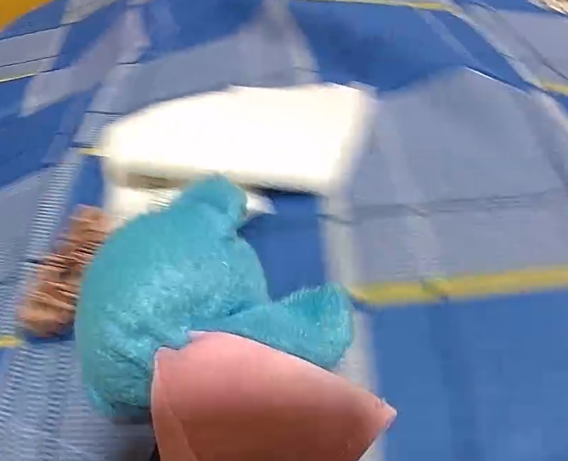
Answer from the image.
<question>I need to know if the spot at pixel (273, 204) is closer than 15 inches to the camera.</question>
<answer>Yes.</answer>
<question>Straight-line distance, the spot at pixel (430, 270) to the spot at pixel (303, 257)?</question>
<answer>2.3 inches.</answer>
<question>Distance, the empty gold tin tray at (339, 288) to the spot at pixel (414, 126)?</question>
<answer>I don't see an empty gold tin tray.</answer>
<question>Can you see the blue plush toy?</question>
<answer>Yes.</answer>
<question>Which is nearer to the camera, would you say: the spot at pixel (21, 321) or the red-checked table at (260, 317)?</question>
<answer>I can't spot any red-checked table.</answer>
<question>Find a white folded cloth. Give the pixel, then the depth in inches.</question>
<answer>(237, 139), 9.0 inches</answer>
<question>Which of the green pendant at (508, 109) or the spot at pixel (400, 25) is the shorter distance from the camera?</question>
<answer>I don't see a green pendant.</answer>
